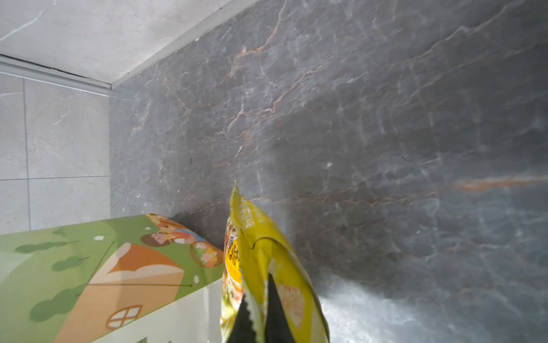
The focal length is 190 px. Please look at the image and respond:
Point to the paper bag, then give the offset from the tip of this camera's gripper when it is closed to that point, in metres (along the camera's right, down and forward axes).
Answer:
(88, 267), offset (-0.144, 0.025, 0.066)

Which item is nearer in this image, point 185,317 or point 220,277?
point 185,317

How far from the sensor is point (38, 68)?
53.5cm

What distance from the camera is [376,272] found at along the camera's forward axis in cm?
14.5

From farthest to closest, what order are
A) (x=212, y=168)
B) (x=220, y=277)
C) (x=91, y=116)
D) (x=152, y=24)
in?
1. (x=91, y=116)
2. (x=152, y=24)
3. (x=212, y=168)
4. (x=220, y=277)

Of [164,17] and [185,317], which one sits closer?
[185,317]

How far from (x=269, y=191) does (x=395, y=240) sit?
0.379ft

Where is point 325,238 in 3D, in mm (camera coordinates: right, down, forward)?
(56, 56, 170)

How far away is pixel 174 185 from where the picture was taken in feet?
1.135

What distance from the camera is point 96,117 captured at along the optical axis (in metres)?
0.658

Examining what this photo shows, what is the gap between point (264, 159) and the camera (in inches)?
8.33

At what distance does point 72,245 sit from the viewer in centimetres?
17.4

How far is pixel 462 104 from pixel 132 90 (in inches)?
22.72

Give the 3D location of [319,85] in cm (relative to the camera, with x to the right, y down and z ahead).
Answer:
(5.1, -7.1, 16.9)

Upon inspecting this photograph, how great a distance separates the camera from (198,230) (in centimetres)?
29.9

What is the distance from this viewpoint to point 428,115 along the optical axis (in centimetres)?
12.4

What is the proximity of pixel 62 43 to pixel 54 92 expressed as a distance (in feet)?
0.901

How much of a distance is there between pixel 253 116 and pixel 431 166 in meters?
0.163

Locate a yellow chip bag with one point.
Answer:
(260, 246)
